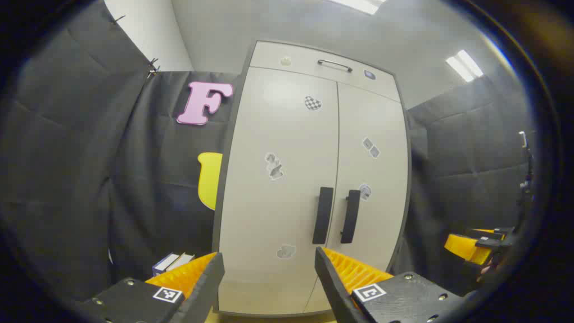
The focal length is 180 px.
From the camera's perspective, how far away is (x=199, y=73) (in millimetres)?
1029

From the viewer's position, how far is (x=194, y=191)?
854 millimetres

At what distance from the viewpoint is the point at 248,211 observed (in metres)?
0.399

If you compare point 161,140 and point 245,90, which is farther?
point 161,140

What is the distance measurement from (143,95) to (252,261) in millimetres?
1255

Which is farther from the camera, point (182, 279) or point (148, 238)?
point (148, 238)

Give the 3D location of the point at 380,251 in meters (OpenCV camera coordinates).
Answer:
(0.309, 0.316, 0.448)

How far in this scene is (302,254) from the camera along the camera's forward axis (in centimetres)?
40.5

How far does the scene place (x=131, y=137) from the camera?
2.565 feet

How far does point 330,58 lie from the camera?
1.712 feet

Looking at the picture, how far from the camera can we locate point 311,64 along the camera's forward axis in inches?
19.79

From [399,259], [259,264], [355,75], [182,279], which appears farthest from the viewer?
[399,259]

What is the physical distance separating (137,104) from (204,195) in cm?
83.6

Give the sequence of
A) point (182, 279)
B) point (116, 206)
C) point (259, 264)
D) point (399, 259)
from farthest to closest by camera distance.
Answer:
point (399, 259)
point (116, 206)
point (259, 264)
point (182, 279)

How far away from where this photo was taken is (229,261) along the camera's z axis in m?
0.370

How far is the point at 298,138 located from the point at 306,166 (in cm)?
8.2

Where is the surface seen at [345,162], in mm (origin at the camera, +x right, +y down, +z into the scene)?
(156, 2, 460)

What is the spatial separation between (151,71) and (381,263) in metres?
1.795

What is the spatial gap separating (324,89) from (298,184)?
1.053 feet

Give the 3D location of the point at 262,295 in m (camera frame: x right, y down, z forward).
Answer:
(-0.053, 0.423, 0.367)

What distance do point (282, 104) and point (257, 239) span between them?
1.301ft

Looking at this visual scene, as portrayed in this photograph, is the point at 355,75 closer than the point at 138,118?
Yes

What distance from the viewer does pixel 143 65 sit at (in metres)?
0.774
